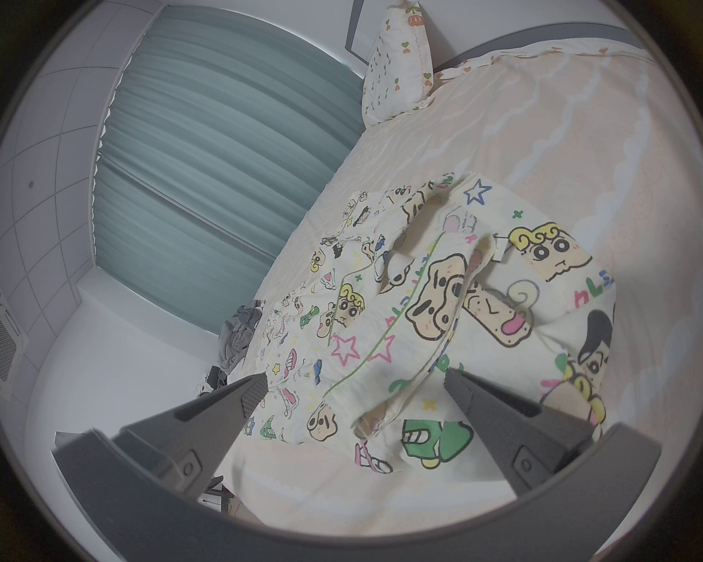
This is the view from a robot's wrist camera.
### What distance separates the point at <359, 156> from the point at <399, 268> (cm)?
around 69.7 cm

### What distance separates the point at <485, 243> from the point at <336, 194> (cm)?
around 64.0 cm

### What distance separates the point at <183, 198> from the point at <210, 214> (cm)?
around 30.6 cm

### i need the depth for the point at <359, 156>
Answer in cm.
around 66.9 cm

### Would you say the point at <399, 268> lies more than 8.9 cm from where the camera is?
yes

### I want to know how far the point at <183, 198> is from the camera. Answer in cm.
around 124.9 cm

### Between the point at <485, 243> and the point at <206, 172>, which is at greater depth?
the point at <206, 172>

